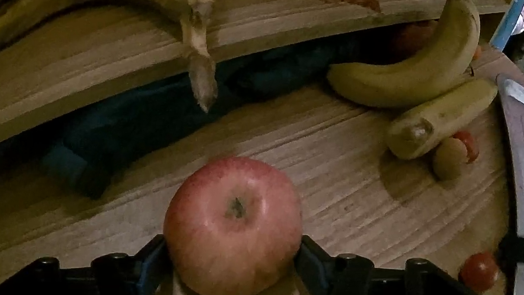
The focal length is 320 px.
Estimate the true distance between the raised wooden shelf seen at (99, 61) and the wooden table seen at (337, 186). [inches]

That's roughly 6 inches.

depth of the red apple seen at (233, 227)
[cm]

That's 12 centimetres.

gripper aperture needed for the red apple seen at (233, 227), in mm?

58 millimetres or so.

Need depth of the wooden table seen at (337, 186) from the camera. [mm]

Close to 192 millimetres.

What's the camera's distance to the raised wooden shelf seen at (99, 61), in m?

It's roughly 0.15 metres from the lens.

